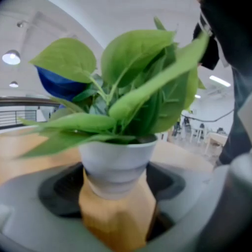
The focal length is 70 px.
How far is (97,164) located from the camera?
6.6 centimetres

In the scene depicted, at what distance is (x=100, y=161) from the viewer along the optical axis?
2.54 inches

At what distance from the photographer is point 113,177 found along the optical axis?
7.2 centimetres

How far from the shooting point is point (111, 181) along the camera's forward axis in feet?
0.246

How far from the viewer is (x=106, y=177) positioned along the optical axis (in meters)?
0.072

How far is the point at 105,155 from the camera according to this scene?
62mm

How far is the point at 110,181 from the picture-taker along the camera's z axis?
0.244 feet
